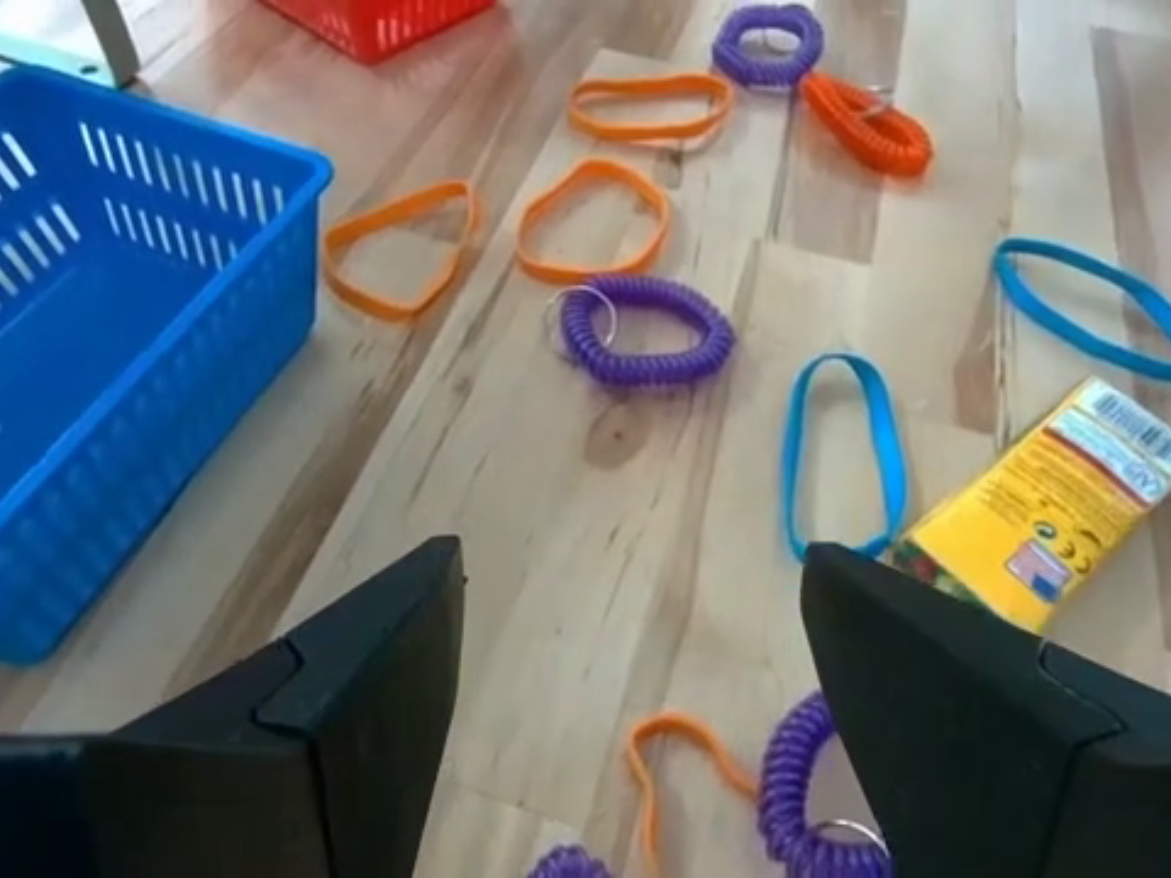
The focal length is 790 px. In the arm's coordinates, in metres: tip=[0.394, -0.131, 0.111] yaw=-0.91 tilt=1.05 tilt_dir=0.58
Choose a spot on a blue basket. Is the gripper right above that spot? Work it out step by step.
Blue basket: at (47, 271)
Where the gripper would land: (549, 786)
Gap right in the image ~ -0.166 m
Gap up in the image ~ 0.152 m
Image right, in the arm's axes = (cos(yaw), sin(yaw)) = (cos(-0.91), sin(-0.91)) = (0.614, -0.790)
Image up, in the arm's axes = (-sin(yaw), cos(yaw)) = (0.790, 0.614)
Move = gap right * image right + gap up * image up = -0.166 * (0.614, -0.790) + 0.152 * (0.790, 0.614) = (0.018, 0.224) m
Target = tip + move = (0.394, -0.131) + (0.018, 0.224) = (0.412, 0.093) m
Distance to move = sqrt(0.018**2 + 0.224**2) = 0.225 m
Lined up (within 0.02 m)? 0.225 >= 0.02, so no
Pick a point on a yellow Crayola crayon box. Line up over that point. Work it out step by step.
Yellow Crayola crayon box: at (1006, 547)
Where the gripper would land: (549, 786)
Gap right in the image ~ 0.115 m
Gap up in the image ~ 0.055 m
Image right, in the arm's axes = (cos(yaw), sin(yaw)) = (cos(-0.91), sin(-0.91)) = (0.614, -0.790)
Image up, in the arm's axes = (-sin(yaw), cos(yaw)) = (0.790, 0.614)
Move = gap right * image right + gap up * image up = 0.115 * (0.614, -0.790) + 0.055 * (0.790, 0.614) = (0.114, -0.057) m
Target = tip + move = (0.394, -0.131) + (0.114, -0.057) = (0.508, -0.188) m
Distance to move = sqrt(0.114**2 + (-0.057)**2) = 0.127 m
Lined up to begin with (within 0.02 m)? 0.127 >= 0.02, so no
